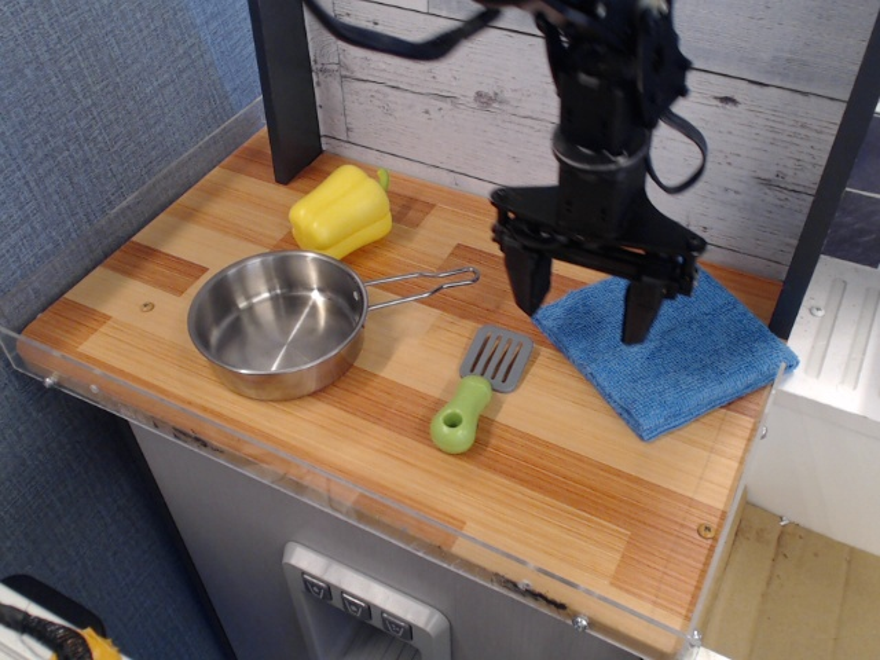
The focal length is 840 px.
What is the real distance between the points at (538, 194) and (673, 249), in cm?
7.1
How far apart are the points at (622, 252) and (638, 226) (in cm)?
1.9
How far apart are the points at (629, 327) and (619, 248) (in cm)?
4.0
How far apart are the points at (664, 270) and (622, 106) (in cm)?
8.7
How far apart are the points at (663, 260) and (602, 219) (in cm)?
3.6
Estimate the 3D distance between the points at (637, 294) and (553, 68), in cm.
11.2
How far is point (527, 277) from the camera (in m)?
0.415
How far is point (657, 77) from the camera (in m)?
0.321
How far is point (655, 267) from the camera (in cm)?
38.1
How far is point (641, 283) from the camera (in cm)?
38.1
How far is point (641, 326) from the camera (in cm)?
40.2
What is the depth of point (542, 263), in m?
0.426
